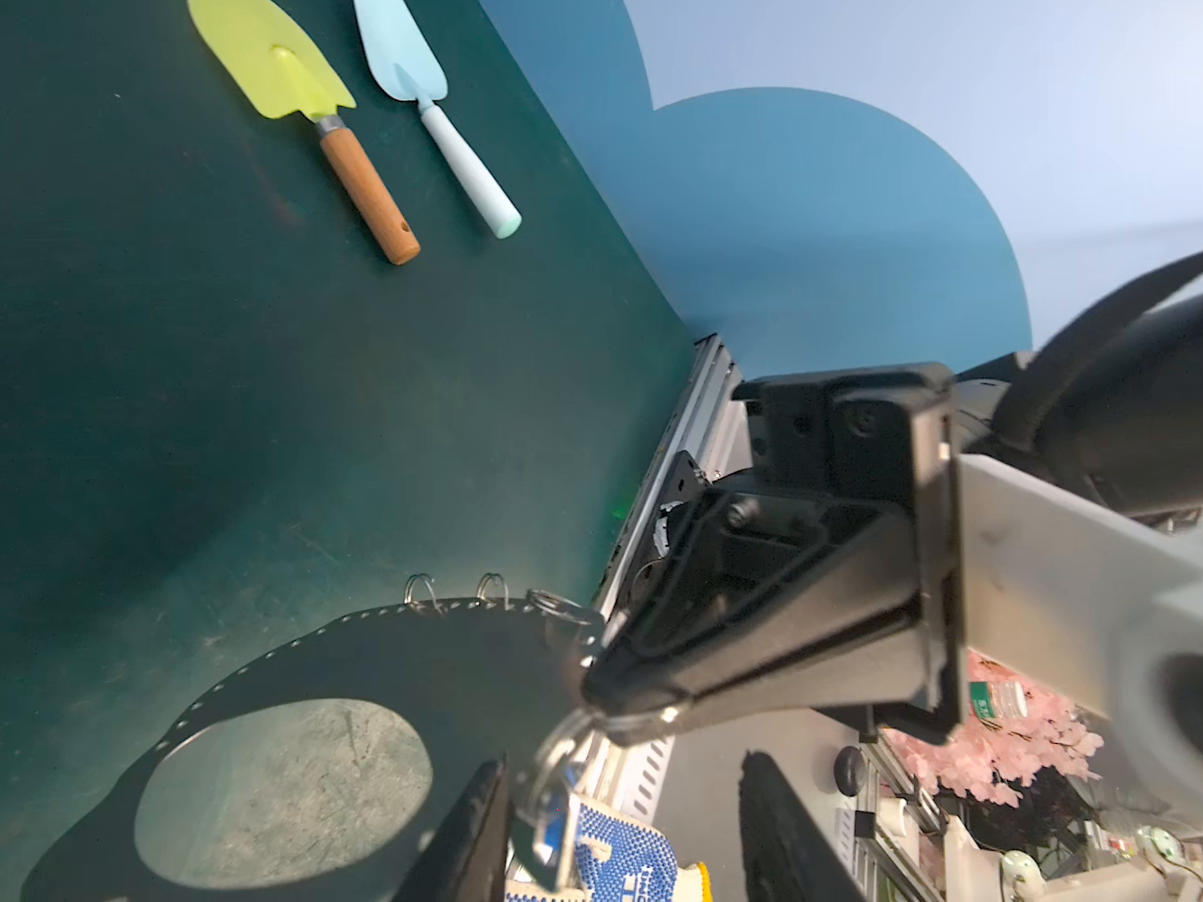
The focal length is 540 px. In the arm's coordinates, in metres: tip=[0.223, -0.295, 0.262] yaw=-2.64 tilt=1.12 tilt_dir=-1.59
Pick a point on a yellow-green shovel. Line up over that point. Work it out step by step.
Yellow-green shovel: pixel (276, 64)
Going straight down, the gripper lands at: (442, 775)
Error right in the picture ≈ -0.073 m
Error up in the picture ≈ 0.365 m
Picture right, in the arm's axes = (cos(yaw), sin(yaw)) = (cos(-2.64), sin(-2.64)) = (-0.877, -0.481)
Picture up, in the arm's axes = (-sin(yaw), cos(yaw)) = (0.481, -0.877)
Move = error right · picture right + error up · picture up = -0.073 · (-0.877, -0.481) + 0.365 · (0.481, -0.877) = (0.240, -0.285) m
New position = tip + move = (0.223, -0.295) + (0.240, -0.285) = (0.463, -0.580) m
Length of the move = √(0.240² + (-0.285)²) = 0.373 m
Lined up to begin with (within 0.02 m)? 0.373 ≥ 0.02, so no
